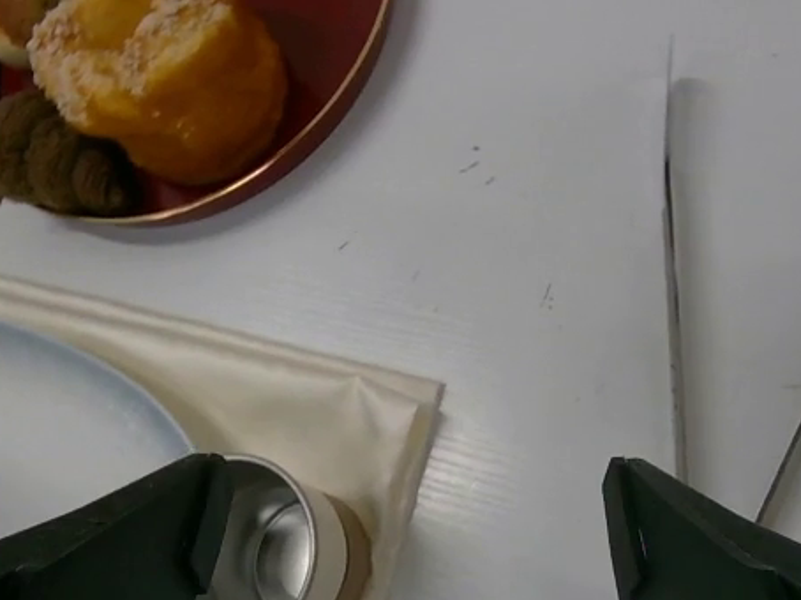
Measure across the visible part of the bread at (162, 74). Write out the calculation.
True size ≈ 12.8 cm
Edge pixels: (36, 74), (284, 74)
Apparent size = 284 − 36 = 248 px
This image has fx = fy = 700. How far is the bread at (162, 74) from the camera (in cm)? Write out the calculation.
Distance = focal length × true size / apparent size = 700 × 12.8 / 248 = 36.1 cm
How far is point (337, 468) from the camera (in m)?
0.348
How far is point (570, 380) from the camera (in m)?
0.336
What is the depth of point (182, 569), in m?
0.132
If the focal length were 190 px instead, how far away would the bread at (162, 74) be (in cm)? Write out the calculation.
Distance = focal length × true size / apparent size = 190 × 12.8 / 248 = 9.8 cm
